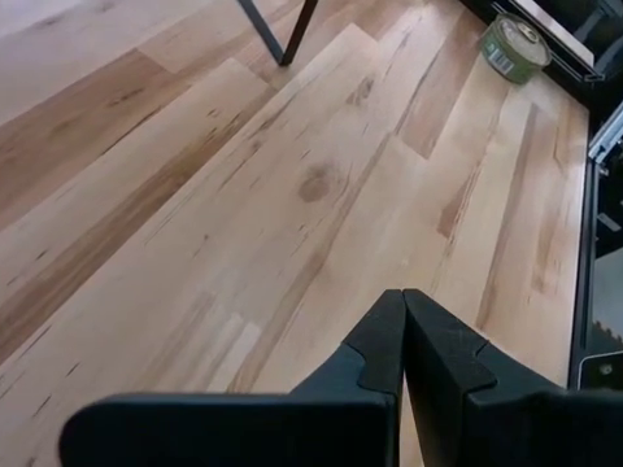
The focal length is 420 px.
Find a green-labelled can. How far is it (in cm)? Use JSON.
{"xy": [515, 51], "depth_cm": 49.6}
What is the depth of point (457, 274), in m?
0.330
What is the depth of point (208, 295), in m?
0.233
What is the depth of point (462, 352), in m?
0.070
